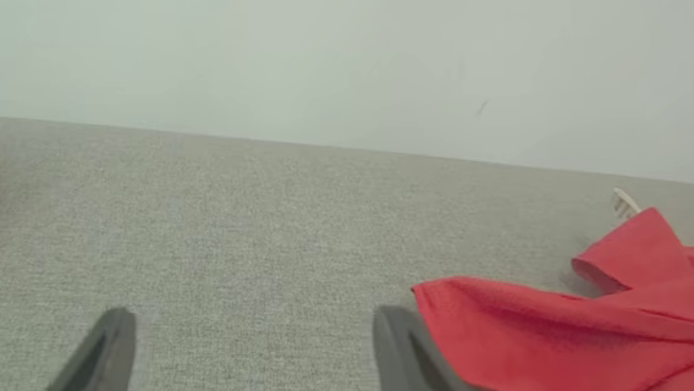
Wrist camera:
Tell me the distance between the camera and the spot at 38,93.
=> The depth is 57.9 cm.
camera distance: the garment at pixel 664,357 less than the spot at 574,137?
=> Yes.
What's the straight distance from the garment at pixel 664,357 over to the spot at 255,81?
=> That's roughly 46.7 cm.
